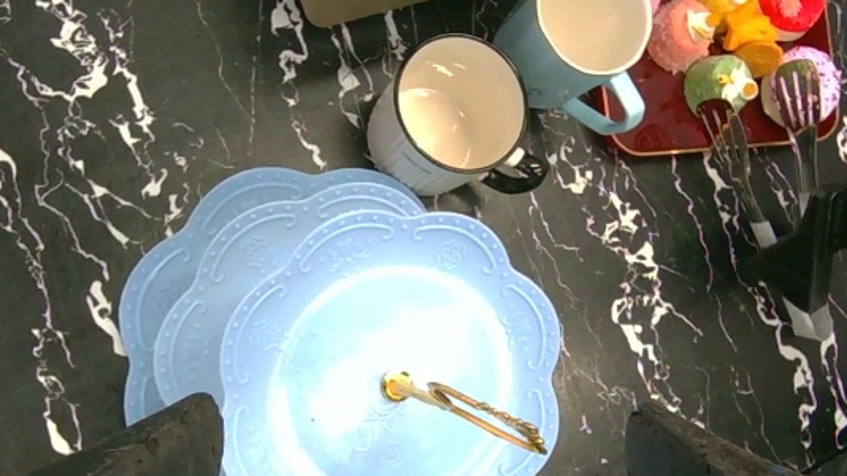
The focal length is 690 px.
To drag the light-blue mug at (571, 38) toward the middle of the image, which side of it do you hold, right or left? left
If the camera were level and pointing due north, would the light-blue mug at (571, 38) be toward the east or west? east
